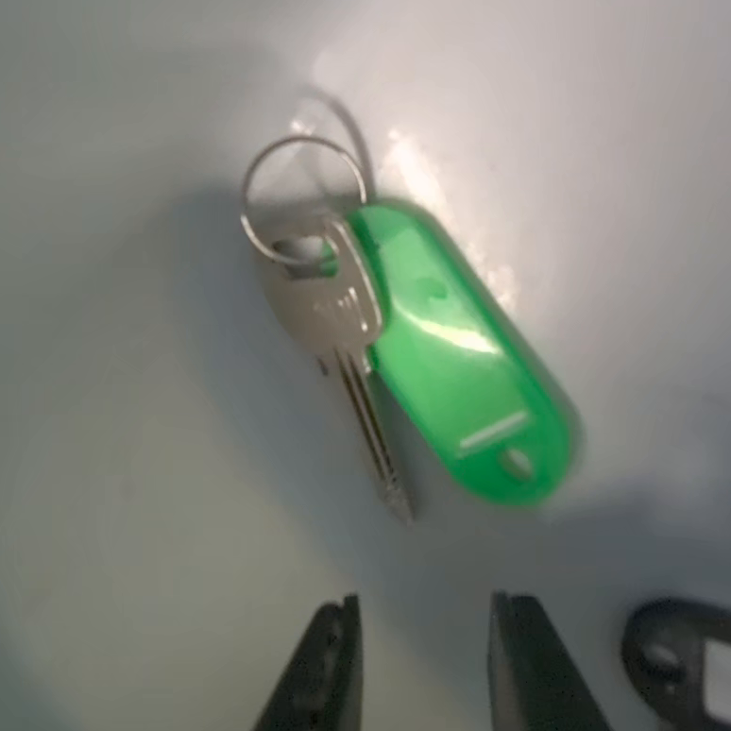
The object referred to as the green-tagged key at (461, 373) is roughly 2.0 in long.
The image puts the silver key at (330, 310) at a depth of 3.9 in.
The distance between the lens and the green-tagged key at (461, 373) is 3.8 in.
